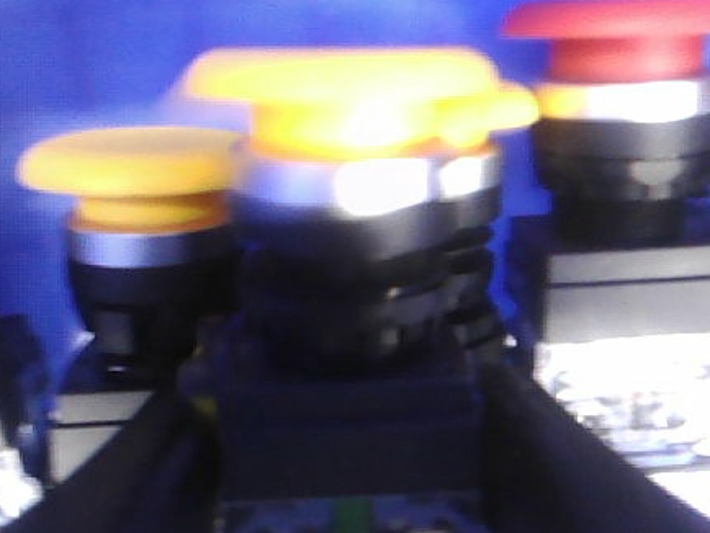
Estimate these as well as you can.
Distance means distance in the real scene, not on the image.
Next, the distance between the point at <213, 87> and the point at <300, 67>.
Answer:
0.011m
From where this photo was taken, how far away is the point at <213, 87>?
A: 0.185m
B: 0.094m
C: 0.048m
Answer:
B: 0.094m
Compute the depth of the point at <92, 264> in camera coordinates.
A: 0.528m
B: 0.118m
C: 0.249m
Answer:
B: 0.118m
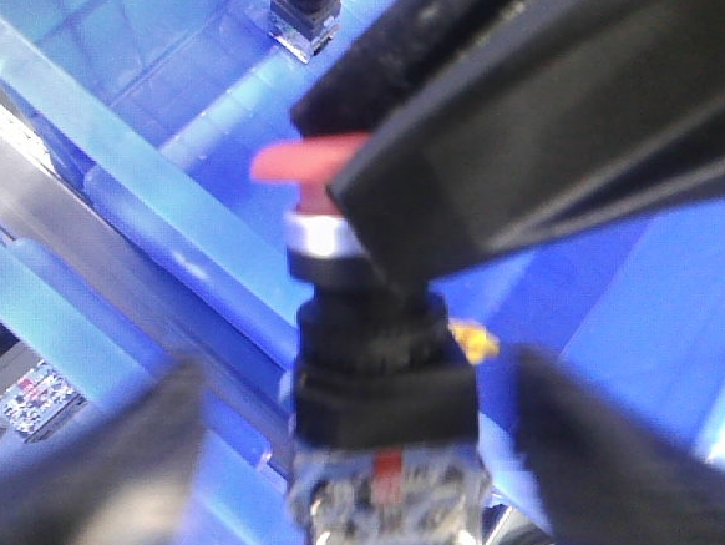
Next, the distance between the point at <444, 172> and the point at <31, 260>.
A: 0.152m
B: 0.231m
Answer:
A: 0.152m
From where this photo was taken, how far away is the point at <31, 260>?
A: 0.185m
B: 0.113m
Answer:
A: 0.185m
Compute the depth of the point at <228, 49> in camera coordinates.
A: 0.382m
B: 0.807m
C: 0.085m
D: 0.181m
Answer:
A: 0.382m
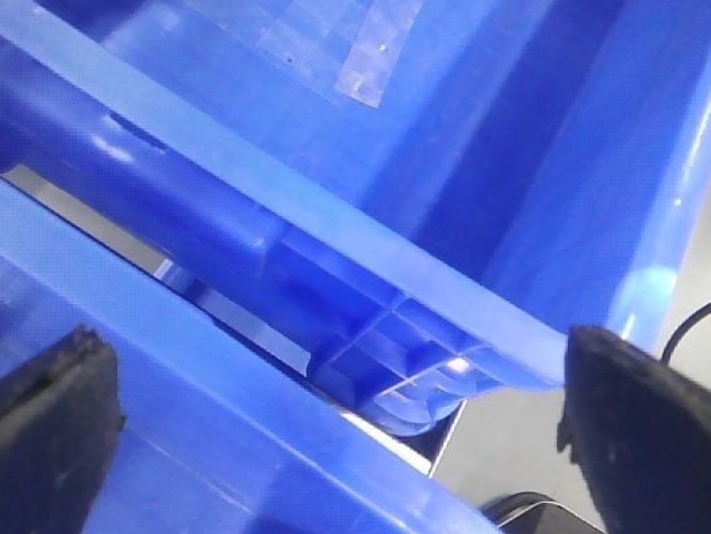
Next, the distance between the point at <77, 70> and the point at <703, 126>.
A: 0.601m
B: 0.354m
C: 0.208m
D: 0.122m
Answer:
C: 0.208m
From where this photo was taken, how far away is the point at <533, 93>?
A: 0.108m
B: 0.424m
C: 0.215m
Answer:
B: 0.424m
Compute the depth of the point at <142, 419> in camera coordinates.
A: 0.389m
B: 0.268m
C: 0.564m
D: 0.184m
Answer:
B: 0.268m
